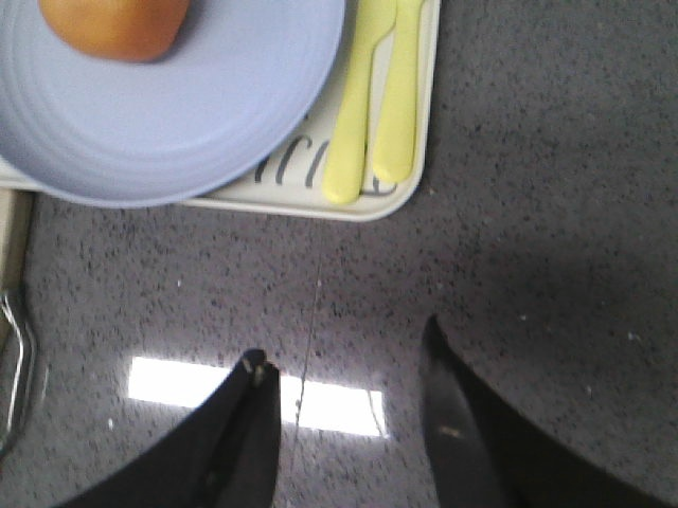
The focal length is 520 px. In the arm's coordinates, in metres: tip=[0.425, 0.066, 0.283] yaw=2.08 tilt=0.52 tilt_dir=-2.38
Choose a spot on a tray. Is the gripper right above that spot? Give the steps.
Tray: pixel (283, 185)
Where the gripper would land: (392, 345)
Offset right in the image ~ -0.056 m
Offset up in the image ~ 0.087 m
Image right, in the arm's axes = (cos(yaw), sin(yaw)) = (cos(2.08), sin(2.08)) = (-0.487, 0.873)
Image up, in the arm's axes = (-sin(yaw), cos(yaw)) = (-0.873, -0.487)
Move = offset right * image right + offset up * image up = -0.056 * (-0.487, 0.873) + 0.087 * (-0.873, -0.487) = (-0.049, -0.091) m
New position = tip + move = (0.425, 0.066) + (-0.049, -0.091) = (0.376, -0.025) m
Distance to move = sqrt((-0.049)**2 + (-0.091)**2) = 0.103 m
Lined up (within 0.02 m)? 0.103 >= 0.02, so no
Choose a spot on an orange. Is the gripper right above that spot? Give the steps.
Orange: pixel (132, 31)
Where the gripper would land: (392, 345)
Offset right in the image ~ -0.118 m
Offset up in the image ~ 0.158 m
Image right, in the arm's axes = (cos(yaw), sin(yaw)) = (cos(2.08), sin(2.08)) = (-0.487, 0.873)
Image up, in the arm's axes = (-sin(yaw), cos(yaw)) = (-0.873, -0.487)
Move = offset right * image right + offset up * image up = -0.118 * (-0.487, 0.873) + 0.158 * (-0.873, -0.487) = (-0.080, -0.180) m
New position = tip + move = (0.425, 0.066) + (-0.080, -0.180) = (0.345, -0.114) m
Distance to move = sqrt((-0.080)**2 + (-0.180)**2) = 0.197 m
Lined up (within 0.02 m)? 0.197 >= 0.02, so no
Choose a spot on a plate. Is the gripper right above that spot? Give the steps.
Plate: pixel (107, 132)
Where the gripper would land: (392, 345)
Offset right in the image ~ -0.160 m
Offset up in the image ~ 0.125 m
Image right, in the arm's axes = (cos(yaw), sin(yaw)) = (cos(2.08), sin(2.08)) = (-0.487, 0.873)
Image up, in the arm's axes = (-sin(yaw), cos(yaw)) = (-0.873, -0.487)
Move = offset right * image right + offset up * image up = -0.160 * (-0.487, 0.873) + 0.125 * (-0.873, -0.487) = (-0.031, -0.201) m
New position = tip + move = (0.425, 0.066) + (-0.031, -0.201) = (0.394, -0.135) m
Distance to move = sqrt((-0.031)**2 + (-0.201)**2) = 0.203 m
Lined up (within 0.02 m)? 0.203 >= 0.02, so no
